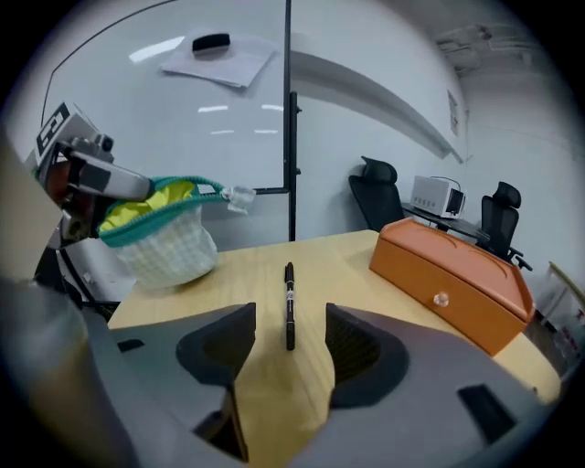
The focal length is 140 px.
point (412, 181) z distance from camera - 101 cm
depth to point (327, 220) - 89 cm
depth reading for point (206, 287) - 19 cm
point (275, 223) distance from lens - 81 cm
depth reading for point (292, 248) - 30 cm
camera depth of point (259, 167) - 39 cm
